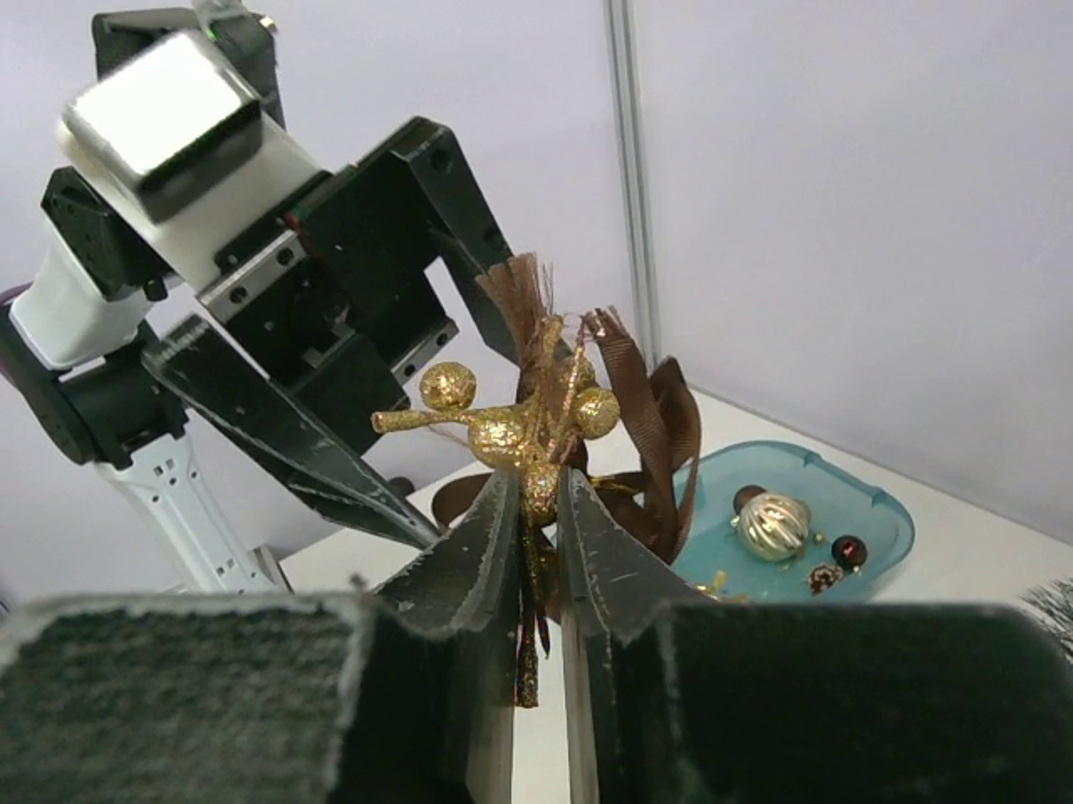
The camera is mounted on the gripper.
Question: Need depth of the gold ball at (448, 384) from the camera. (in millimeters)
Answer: 169 millimeters

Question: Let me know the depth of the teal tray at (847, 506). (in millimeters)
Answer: 748 millimeters

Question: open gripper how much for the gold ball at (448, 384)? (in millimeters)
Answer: 14 millimeters

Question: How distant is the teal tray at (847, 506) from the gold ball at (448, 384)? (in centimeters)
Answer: 69.8 centimeters

